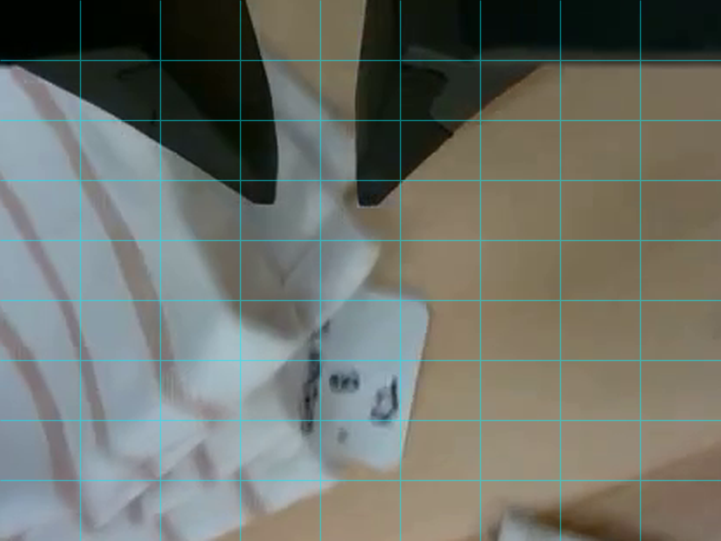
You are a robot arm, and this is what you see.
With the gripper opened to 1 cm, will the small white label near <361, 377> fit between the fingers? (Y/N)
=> N
